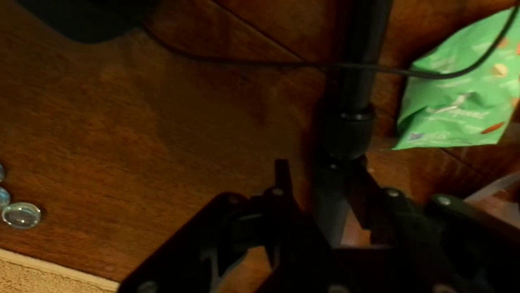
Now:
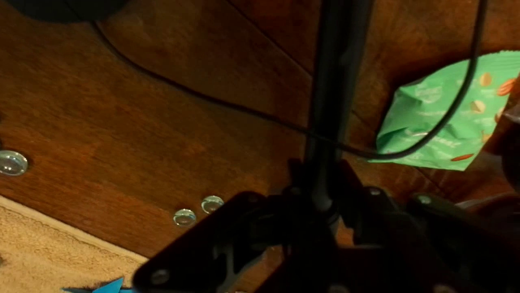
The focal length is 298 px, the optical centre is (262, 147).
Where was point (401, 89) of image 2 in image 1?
[415, 64]
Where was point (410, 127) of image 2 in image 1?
[431, 104]
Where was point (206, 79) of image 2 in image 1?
[210, 91]
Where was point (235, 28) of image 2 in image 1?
[232, 32]
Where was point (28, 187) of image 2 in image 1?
[44, 239]
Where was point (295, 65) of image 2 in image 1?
[299, 61]
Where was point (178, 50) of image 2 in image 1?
[177, 66]
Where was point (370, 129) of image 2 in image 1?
[388, 116]
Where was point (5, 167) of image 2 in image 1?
[18, 220]
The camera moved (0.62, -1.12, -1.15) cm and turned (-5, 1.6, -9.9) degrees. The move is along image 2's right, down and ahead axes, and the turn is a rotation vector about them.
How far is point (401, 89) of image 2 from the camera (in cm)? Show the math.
Match in image 1: (415, 64)
Lens distortion: small
Corrected for the turn = (415, 64) rotated by (5, -1.6, 9.9) degrees = (423, 64)
Parallax in y = 64 - 89 = -25 px
Pixels from centre = 64 - 147 = -83 px
Depth = (focal length · move down - pixels from centre · move ahead) / parallax = (298 · (-1.12) - (-83) · (-1.15)) / (-25) = (-333.76 - 95.45) / (-25) = -429.21 / (-25) = 17.2 cm
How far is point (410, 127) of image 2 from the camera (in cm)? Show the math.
Match in image 1: (431, 104)
Lens distortion: small
Corrected for the turn = (431, 104) rotated by (5, -1.6, 9.9) degrees = (429, 107)
Parallax in y = 107 - 127 = -20 px
Pixels from centre = 107 - 147 = -40 px
Depth = (focal length · move down - pixels from centre · move ahead) / parallax = (298 · (-1.12) - (-40) · (-1.15)) / (-20) = (-333.76 - 46) / (-20) = -379.76 / (-20) = 19.0 cm
